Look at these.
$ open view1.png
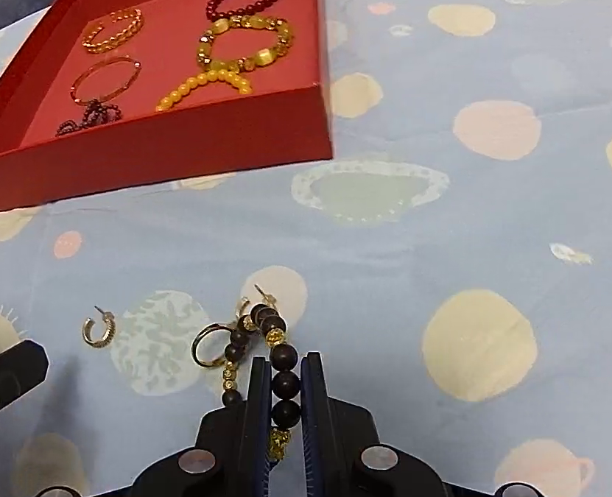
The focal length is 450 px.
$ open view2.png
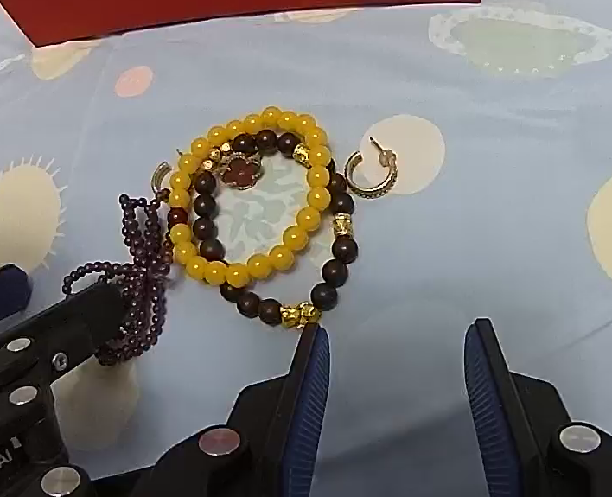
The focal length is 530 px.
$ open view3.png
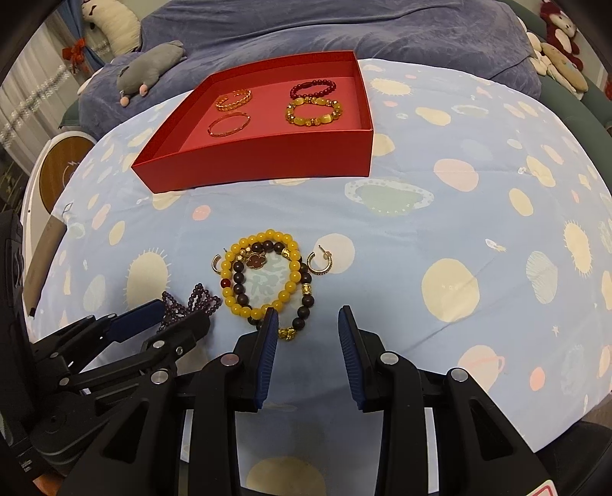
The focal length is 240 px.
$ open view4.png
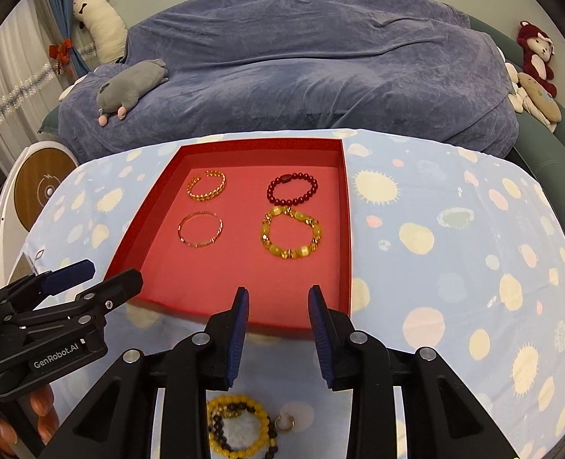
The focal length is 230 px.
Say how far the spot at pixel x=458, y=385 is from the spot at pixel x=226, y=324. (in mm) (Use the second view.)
Approximately 75mm.
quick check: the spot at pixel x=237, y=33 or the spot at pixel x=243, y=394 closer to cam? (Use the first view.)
The spot at pixel x=243, y=394.
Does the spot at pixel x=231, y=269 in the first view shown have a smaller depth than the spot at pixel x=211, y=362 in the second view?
No.
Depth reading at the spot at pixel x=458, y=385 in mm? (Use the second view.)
Approximately 144mm.
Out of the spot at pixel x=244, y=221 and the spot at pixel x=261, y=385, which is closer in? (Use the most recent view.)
The spot at pixel x=261, y=385.
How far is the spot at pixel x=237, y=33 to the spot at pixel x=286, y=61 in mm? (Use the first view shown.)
Approximately 60mm.
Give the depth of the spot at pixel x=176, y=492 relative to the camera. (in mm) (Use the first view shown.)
Approximately 64mm.
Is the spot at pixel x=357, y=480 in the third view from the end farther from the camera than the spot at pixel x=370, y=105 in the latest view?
No.
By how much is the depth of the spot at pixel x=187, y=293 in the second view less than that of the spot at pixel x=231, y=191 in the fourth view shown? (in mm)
137mm.
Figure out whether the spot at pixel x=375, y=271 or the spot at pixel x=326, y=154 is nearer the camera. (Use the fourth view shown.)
The spot at pixel x=375, y=271.
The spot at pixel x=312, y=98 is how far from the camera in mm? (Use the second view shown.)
Approximately 195mm.
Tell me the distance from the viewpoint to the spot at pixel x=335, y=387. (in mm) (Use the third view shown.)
Approximately 128mm.
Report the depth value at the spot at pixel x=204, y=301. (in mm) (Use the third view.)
Approximately 160mm.
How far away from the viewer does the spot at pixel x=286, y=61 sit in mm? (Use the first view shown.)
Approximately 273mm.
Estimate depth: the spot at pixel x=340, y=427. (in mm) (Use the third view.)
Approximately 115mm.
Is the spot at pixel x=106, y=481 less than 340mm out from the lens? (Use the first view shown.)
Yes.
